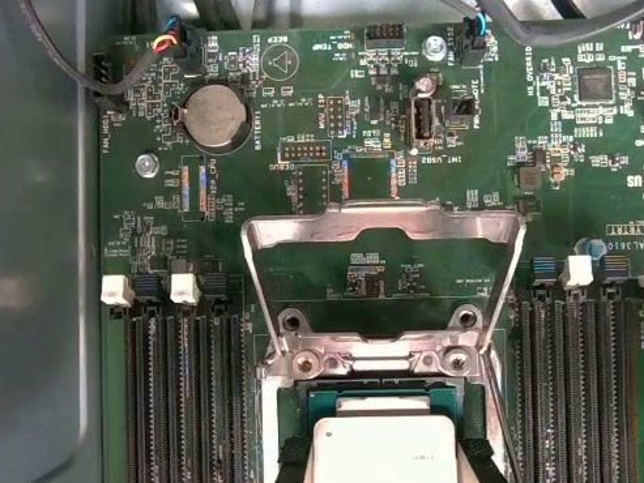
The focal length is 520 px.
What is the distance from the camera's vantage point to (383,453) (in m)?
0.151

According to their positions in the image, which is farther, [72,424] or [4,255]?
[72,424]

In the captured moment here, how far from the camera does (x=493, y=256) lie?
6.40 inches

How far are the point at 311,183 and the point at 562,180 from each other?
0.080 m

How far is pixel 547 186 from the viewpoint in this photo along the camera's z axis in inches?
6.40

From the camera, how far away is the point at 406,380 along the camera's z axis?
15.7 centimetres

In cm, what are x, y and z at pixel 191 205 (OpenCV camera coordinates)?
(-4.2, -1.2, 17.2)

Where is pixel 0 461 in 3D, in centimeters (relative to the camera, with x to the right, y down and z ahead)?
(-7.8, 5.4, 12.8)

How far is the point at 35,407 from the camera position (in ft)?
0.465

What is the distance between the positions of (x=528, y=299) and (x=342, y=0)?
0.122 m

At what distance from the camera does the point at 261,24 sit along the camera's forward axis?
18.7cm

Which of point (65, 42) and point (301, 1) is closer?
point (65, 42)

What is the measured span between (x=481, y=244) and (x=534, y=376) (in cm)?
4.5

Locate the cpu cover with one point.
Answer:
(382, 218)

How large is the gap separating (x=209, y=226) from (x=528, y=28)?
0.378 ft

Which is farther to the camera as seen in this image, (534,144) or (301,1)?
(301,1)

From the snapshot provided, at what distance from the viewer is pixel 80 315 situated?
165 mm

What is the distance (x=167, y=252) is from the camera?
0.171 m
